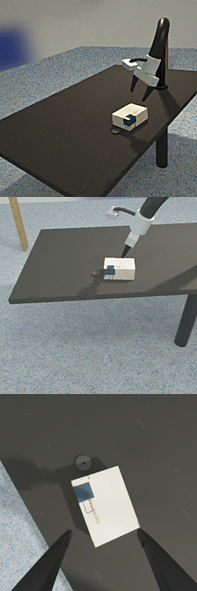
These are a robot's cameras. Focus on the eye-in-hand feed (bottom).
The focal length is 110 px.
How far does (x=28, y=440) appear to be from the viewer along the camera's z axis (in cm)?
28.3

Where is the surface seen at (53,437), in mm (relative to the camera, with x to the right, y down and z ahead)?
(-112, -140, 291)

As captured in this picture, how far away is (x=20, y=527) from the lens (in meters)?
0.852

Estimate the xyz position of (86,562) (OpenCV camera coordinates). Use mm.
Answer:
(-30, 177, 284)

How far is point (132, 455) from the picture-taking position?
31.8cm

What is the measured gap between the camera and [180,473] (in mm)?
336

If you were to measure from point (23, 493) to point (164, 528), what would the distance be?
0.386m

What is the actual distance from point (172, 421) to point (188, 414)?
0.227ft

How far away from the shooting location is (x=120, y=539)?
0.981 feet

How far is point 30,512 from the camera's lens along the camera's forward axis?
0.898 feet

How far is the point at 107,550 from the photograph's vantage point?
293 mm

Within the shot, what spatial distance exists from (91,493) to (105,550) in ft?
0.531

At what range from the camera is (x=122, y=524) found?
0.241m

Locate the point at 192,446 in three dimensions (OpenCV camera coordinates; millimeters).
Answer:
(304, -147, 348)

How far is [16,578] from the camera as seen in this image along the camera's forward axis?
829 mm
